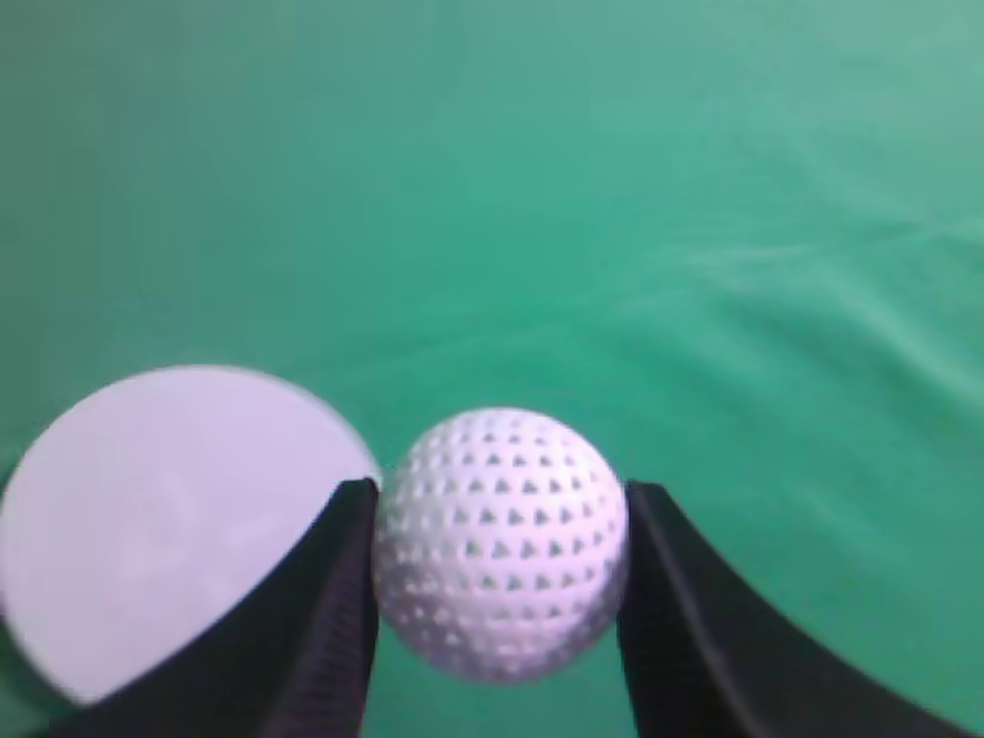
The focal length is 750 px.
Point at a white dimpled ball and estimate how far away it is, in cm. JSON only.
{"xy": [500, 543], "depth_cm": 10.1}
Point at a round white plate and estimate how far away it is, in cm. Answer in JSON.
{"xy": [145, 523], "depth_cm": 24.5}
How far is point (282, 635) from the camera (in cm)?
7.6
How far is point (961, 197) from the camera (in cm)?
27.7
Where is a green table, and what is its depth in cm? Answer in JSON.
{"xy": [615, 231], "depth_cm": 26.8}
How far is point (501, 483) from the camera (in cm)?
10.5
